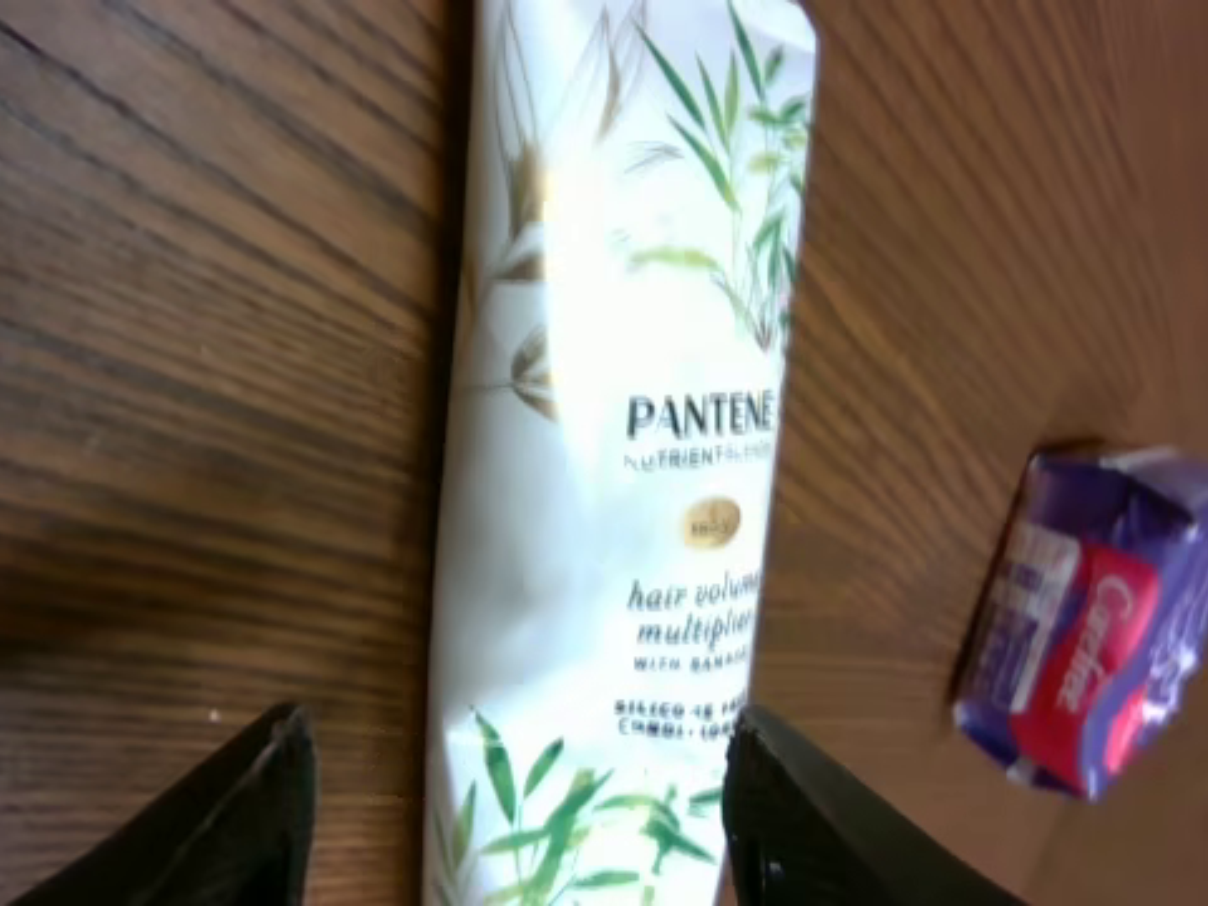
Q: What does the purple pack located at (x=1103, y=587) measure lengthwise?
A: 146 millimetres.
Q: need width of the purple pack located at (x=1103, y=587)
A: Maybe 93 millimetres.
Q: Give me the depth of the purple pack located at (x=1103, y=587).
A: I'd estimate 316 millimetres.
